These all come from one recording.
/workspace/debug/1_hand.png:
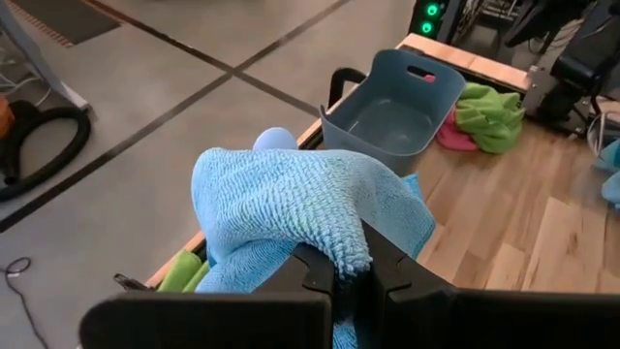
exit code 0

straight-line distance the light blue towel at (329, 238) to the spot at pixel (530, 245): 0.56 meters.
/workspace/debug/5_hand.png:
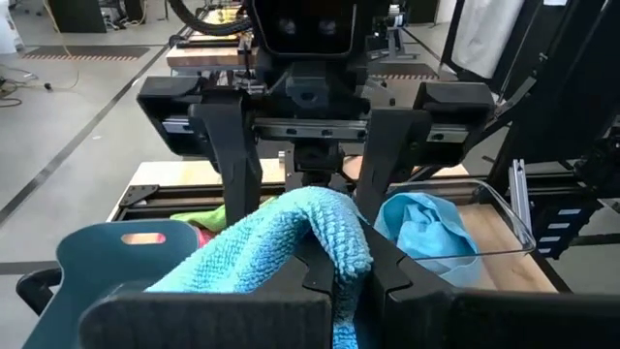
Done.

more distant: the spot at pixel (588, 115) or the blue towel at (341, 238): The spot at pixel (588, 115).
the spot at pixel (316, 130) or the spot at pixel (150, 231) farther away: The spot at pixel (150, 231).
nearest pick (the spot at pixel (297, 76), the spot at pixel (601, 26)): The spot at pixel (297, 76).
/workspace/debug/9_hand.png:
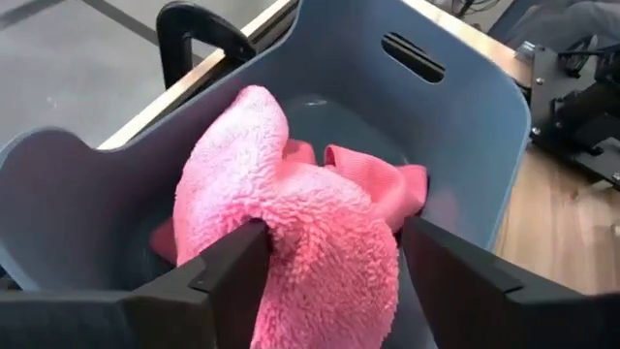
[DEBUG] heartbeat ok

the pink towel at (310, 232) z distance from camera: 0.10 meters.
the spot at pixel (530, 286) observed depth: 0.06 meters.
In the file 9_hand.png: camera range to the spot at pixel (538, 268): 0.30 meters.
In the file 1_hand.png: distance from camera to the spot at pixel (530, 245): 0.51 meters.
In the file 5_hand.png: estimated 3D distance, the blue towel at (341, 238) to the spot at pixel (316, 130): 0.11 meters.
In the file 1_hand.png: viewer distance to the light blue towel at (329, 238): 0.08 meters.
